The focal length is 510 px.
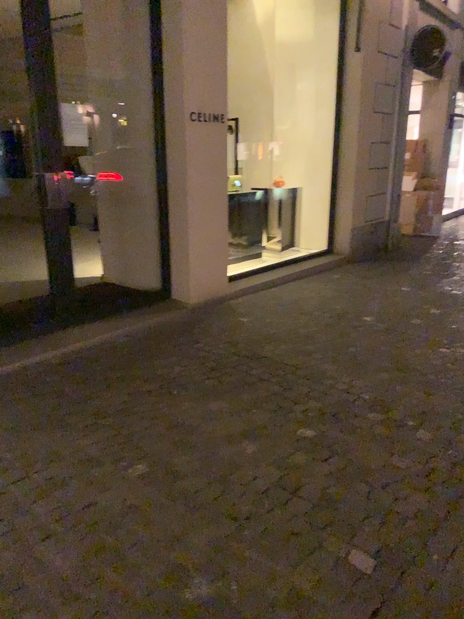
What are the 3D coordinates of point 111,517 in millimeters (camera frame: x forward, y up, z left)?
(2084, -873, 487)

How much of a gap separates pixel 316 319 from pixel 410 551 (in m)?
2.71

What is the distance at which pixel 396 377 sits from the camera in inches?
137

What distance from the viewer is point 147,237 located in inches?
188

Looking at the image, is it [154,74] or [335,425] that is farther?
[154,74]

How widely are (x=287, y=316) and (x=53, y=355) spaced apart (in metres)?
2.02

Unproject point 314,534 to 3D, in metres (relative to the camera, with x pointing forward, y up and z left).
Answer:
(2.03, -0.91, -0.33)

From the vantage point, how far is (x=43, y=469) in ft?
7.83

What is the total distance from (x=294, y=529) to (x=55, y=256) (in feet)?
8.95

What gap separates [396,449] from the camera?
8.57ft

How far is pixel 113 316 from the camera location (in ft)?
13.9

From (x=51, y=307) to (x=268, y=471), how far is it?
257cm

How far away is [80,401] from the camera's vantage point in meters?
3.04

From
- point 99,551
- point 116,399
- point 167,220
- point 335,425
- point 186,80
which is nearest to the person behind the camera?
point 99,551

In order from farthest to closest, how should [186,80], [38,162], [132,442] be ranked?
[186,80]
[38,162]
[132,442]

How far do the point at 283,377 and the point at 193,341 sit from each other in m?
0.89

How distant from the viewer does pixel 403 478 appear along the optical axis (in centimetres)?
238

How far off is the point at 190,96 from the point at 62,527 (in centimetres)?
349

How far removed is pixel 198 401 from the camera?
3090mm

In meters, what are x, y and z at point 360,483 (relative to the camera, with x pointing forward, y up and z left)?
(2.34, -0.83, -0.59)

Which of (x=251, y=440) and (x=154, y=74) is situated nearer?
(x=251, y=440)

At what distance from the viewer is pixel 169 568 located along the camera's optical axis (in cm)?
184
